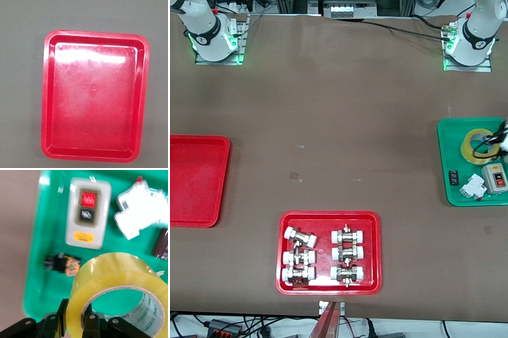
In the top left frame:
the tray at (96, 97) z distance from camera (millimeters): 604
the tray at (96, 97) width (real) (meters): 0.263
